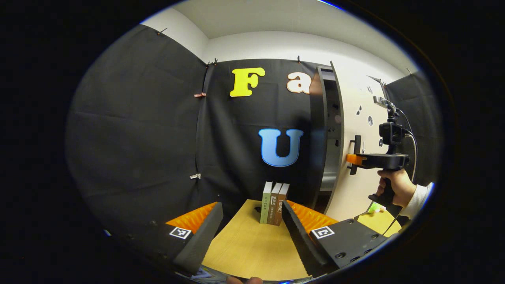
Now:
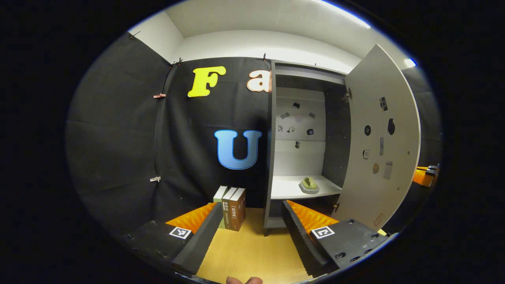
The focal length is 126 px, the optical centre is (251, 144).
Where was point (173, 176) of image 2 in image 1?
[213, 174]
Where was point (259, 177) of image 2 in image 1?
[299, 174]
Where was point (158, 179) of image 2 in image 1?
[199, 176]
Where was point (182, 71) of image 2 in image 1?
[220, 72]
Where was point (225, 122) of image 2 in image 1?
[268, 121]
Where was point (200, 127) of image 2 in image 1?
[244, 126]
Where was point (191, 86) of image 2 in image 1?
[233, 86]
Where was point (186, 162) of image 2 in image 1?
[229, 159]
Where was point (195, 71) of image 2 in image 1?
[234, 71]
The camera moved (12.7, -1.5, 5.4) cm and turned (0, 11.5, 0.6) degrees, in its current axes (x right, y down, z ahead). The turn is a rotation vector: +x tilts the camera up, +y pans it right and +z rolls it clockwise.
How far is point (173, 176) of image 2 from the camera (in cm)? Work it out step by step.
Match in image 1: (213, 174)
Lens distortion: too large to triangulate
Estimated depth ≈ 81.0 cm
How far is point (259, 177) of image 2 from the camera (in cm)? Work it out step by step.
Match in image 1: (299, 174)
Lens distortion: too large to triangulate
Estimated depth ≈ 89.4 cm
